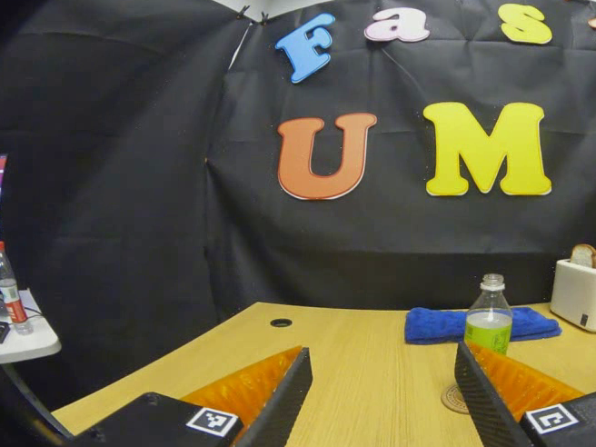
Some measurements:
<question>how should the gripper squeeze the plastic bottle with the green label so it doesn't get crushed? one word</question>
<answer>gently</answer>
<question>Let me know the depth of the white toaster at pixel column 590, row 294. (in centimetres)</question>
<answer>33.4 centimetres</answer>
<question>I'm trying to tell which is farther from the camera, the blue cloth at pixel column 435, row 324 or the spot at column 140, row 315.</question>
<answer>the spot at column 140, row 315</answer>
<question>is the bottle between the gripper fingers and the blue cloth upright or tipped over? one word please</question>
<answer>upright</answer>
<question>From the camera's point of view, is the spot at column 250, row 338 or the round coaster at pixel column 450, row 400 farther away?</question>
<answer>the spot at column 250, row 338</answer>
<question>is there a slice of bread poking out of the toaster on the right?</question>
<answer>yes, there is</answer>
